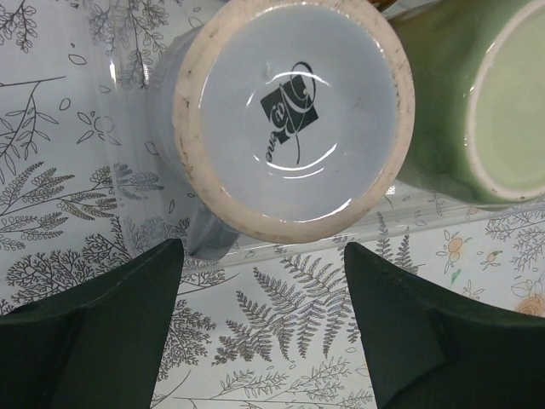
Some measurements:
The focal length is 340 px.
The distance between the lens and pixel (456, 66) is 10.8cm.
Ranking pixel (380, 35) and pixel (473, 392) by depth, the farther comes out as pixel (380, 35).
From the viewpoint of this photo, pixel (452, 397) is 6.8cm away.
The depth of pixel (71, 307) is 7.5cm.
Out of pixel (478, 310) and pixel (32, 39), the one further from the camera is pixel (32, 39).
